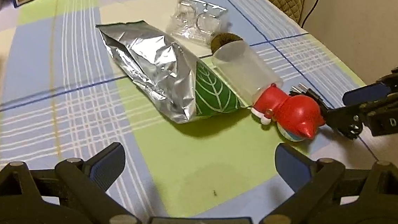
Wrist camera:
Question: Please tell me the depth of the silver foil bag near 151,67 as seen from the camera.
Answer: 27 cm

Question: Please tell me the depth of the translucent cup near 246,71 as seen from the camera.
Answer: 32 cm

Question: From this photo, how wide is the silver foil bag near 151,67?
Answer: 6 cm

